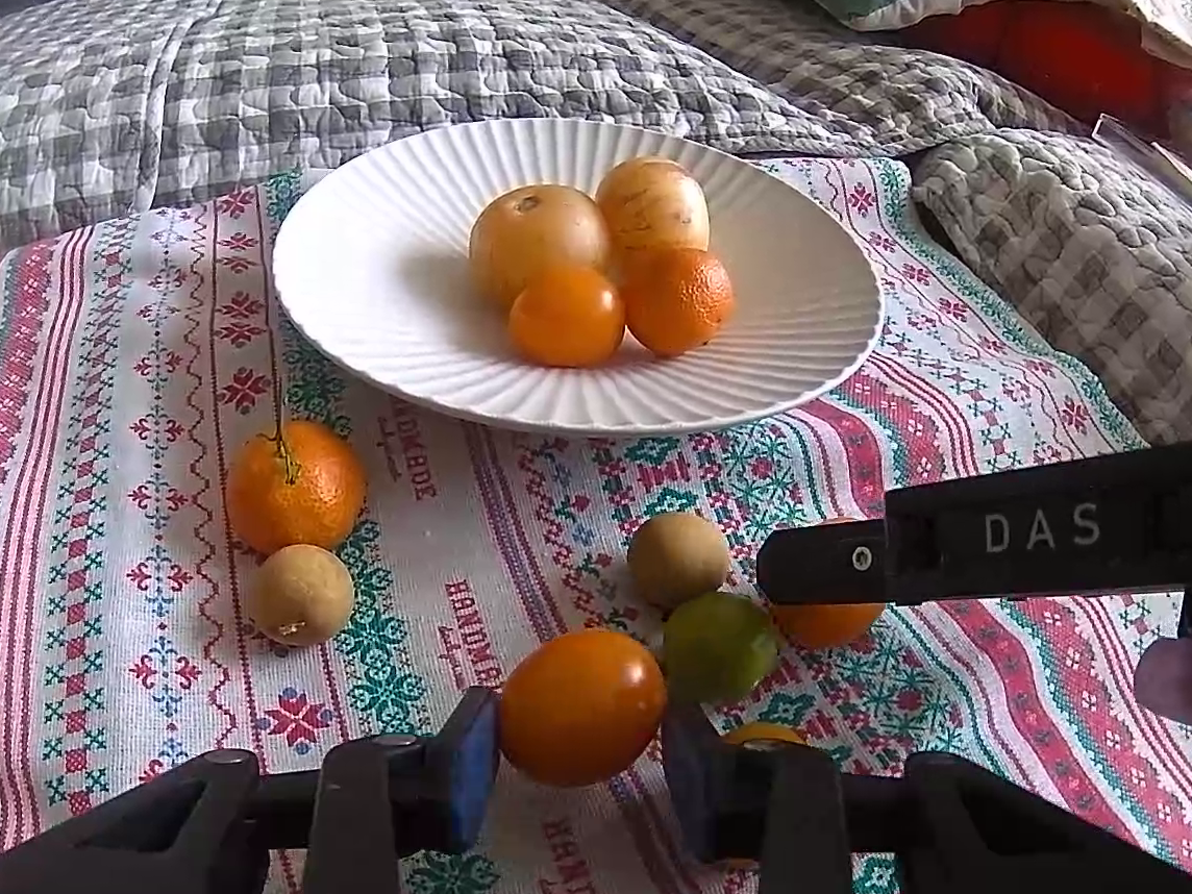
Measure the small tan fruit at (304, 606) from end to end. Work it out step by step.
Physical span: about 2.5 cm
Edges: (289, 545), (314, 644)
Span in pixels = sqrt((314 - 289)^2 + (644 - 545)^2) = 102 px
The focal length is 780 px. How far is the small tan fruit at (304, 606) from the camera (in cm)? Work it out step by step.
Depth = focal length * physical span / span in pixels = 780 * 2.5 / 102 = 19.1 cm
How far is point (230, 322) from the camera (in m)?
0.248
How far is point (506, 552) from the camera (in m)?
0.215
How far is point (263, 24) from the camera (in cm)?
36.5
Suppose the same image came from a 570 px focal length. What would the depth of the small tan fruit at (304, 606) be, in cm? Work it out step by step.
Depth = focal length * physical span / span in pixels = 570 * 2.5 / 102 = 14.0 cm
